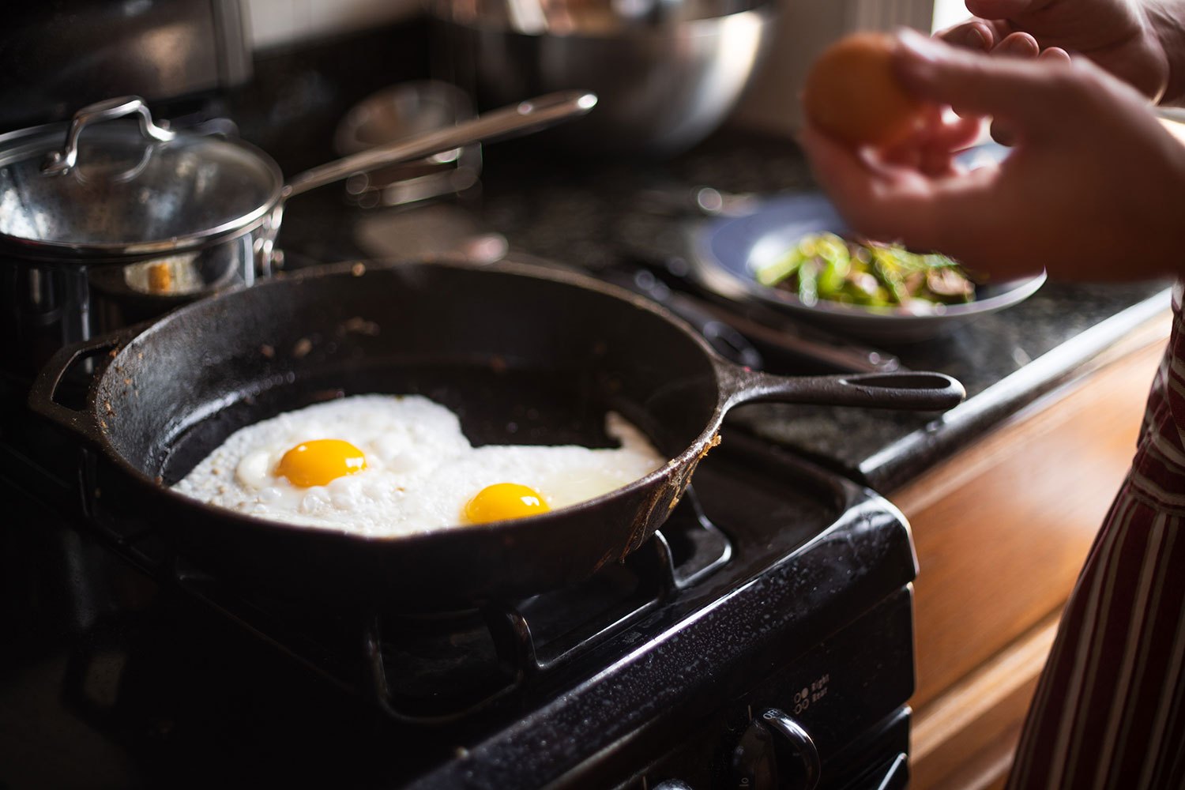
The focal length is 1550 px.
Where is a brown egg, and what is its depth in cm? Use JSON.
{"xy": [860, 92], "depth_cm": 65.2}
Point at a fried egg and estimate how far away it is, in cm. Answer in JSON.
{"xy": [402, 469], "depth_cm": 76.1}
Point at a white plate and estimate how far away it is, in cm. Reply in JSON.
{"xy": [781, 234], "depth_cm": 108.0}
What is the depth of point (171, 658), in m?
0.693
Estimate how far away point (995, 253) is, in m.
0.626
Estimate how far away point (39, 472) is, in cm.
79.8
